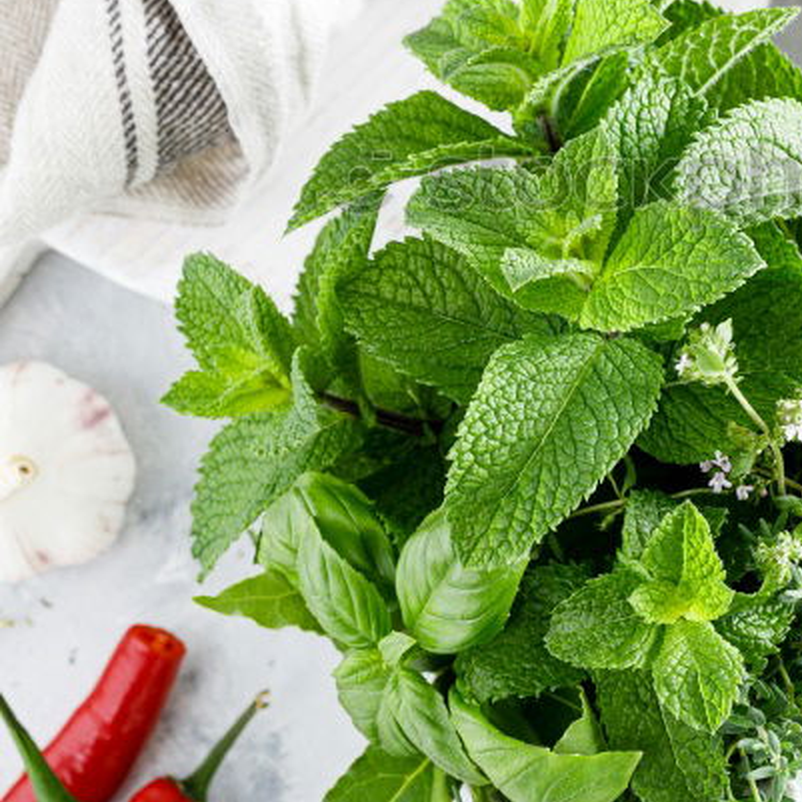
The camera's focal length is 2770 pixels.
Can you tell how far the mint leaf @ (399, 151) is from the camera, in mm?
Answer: About 592 millimetres.
